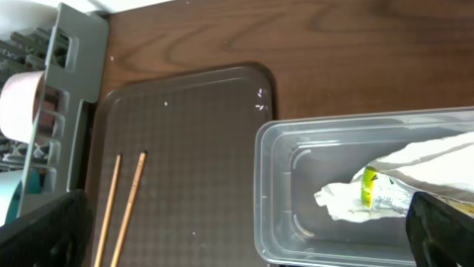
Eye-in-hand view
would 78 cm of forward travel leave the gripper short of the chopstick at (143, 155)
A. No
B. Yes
A
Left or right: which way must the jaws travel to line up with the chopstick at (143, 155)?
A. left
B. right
A
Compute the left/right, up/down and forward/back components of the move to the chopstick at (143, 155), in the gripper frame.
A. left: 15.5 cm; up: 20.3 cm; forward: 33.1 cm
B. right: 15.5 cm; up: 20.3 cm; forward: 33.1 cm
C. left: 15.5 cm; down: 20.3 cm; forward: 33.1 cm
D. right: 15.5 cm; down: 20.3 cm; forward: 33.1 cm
C
